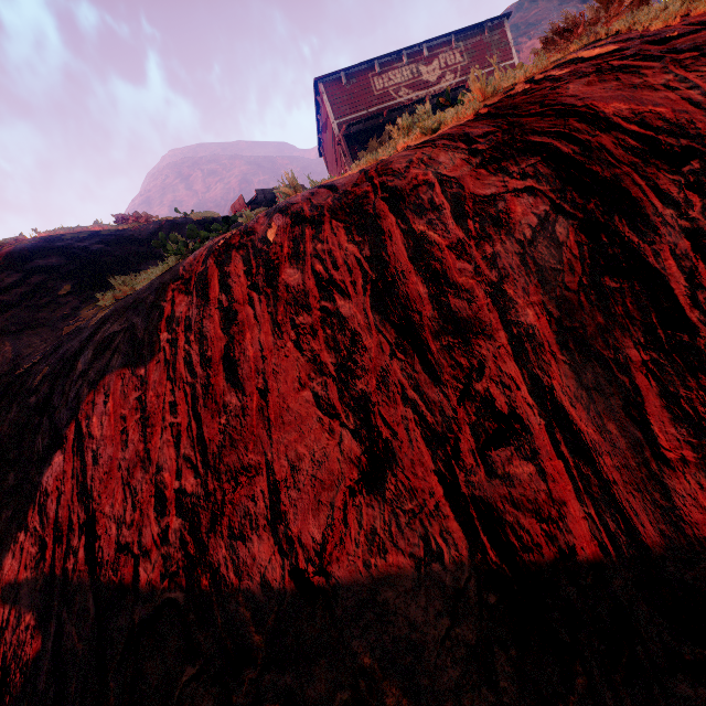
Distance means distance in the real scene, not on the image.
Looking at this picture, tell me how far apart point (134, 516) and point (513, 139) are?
4.23 m

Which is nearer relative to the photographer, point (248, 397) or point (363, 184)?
point (248, 397)

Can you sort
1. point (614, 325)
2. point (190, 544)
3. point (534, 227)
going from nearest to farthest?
point (614, 325)
point (534, 227)
point (190, 544)

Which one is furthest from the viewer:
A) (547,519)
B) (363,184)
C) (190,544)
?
(363,184)

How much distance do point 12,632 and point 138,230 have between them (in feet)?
34.4

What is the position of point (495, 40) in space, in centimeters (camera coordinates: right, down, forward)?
(727, -1592, 1797)

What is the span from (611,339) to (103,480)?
419cm

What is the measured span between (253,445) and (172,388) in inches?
42.5

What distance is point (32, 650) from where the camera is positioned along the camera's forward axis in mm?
3094

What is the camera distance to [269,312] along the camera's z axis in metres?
2.90

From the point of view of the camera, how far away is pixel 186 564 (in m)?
2.51

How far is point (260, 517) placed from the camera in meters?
2.44

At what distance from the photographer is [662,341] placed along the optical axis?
2057 millimetres

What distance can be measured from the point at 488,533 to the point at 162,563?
233 centimetres

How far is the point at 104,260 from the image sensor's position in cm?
888

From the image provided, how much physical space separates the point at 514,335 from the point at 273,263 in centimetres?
200

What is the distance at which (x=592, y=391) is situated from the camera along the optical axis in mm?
2061

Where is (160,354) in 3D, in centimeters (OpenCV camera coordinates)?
(-185, 2, 339)

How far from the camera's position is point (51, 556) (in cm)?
332

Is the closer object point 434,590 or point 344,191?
point 434,590

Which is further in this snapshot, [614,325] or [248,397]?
[248,397]

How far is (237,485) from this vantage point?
101 inches

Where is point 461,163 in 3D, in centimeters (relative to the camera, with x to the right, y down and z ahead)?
(83, -145, 271)
